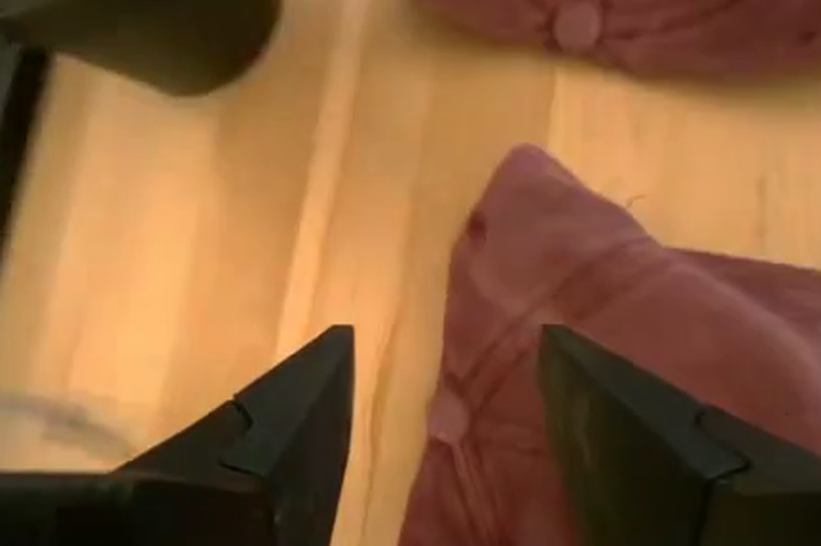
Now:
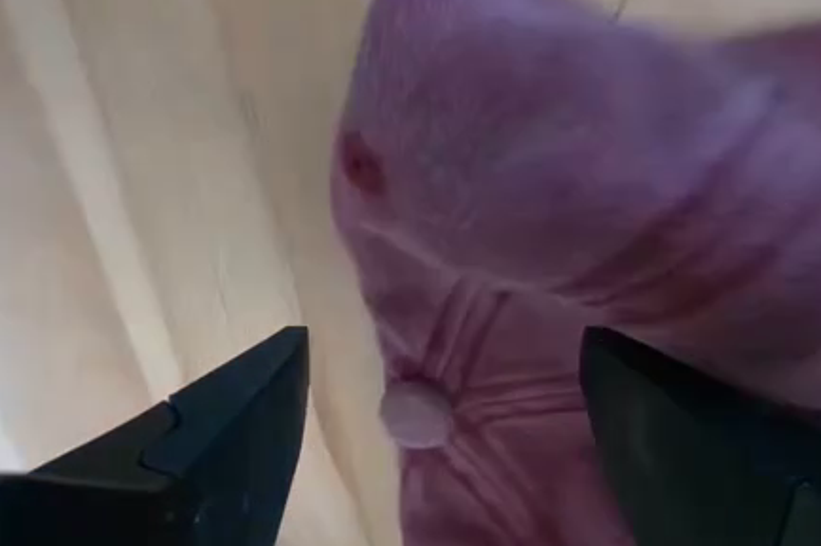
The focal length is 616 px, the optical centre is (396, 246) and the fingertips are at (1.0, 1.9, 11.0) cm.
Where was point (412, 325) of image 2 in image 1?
[467, 354]
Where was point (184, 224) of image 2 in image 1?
[353, 247]
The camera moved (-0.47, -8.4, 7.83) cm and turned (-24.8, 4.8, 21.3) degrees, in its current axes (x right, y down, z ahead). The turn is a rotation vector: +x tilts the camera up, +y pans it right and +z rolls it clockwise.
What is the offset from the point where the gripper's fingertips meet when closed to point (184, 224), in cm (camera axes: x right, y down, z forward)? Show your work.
In image 1: (353, 247)
Lens distortion: small
Corrected for the turn = (353, 247) rotated by (24.8, -4.8, -21.3) degrees = (245, -3)
Shift in y = -3 - 224 = -227 px
Pixels from centre = -3 - 246 = -249 px
Depth = (focal length * move down - pixels from centre * move ahead) / shift = (616 * (-8.4) - (-249) * 7.83) / (-227) = (-5174.4 - (-1949.67)) / (-227) = -3224.73 / (-227) = 14.2 cm
Right of the camera = (x - centre x) * depth / focal length = (184 - 396) * 14.2 / 616 = -4.9 cm
Down from the camera = (y - centre y) * depth / focal length = (224 - 246) * 14.2 / 616 = -0.5 cm
From the fingertips = (right, down, depth) - fingertips = (-4.9, -0.5, 14.2) - (1.0, 1.9, 11.0) = (-5.9, -2.4, 3.2) cm
Would the fingertips close on that exact spot? no
